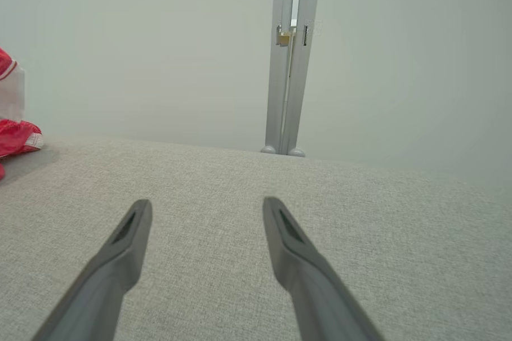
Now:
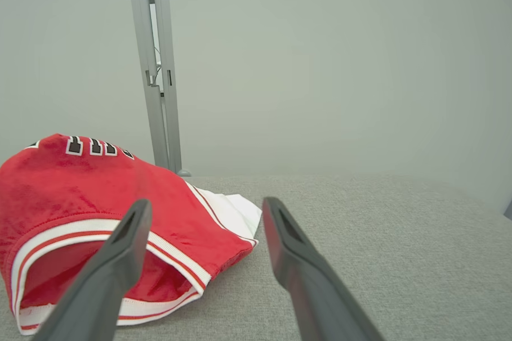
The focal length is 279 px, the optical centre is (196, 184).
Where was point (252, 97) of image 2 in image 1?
[412, 66]
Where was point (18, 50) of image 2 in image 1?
[140, 1]
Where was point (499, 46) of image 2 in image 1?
out of view
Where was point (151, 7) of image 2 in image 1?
out of view
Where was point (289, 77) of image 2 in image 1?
[474, 42]
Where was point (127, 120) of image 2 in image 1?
[243, 85]
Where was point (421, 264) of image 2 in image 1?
out of view
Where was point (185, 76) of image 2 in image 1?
[326, 35]
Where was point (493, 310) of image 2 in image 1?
out of view
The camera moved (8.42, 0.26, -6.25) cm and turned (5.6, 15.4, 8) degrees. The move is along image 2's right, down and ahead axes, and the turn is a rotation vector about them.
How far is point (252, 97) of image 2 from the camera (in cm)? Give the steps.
Match in image 1: (412, 66)
Lens distortion: too large to triangulate
Depth by eye ≈ 66.6 cm
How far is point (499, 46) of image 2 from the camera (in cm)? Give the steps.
Match in image 1: out of view, so can't triangulate
Depth by eye ≈ 56.0 cm
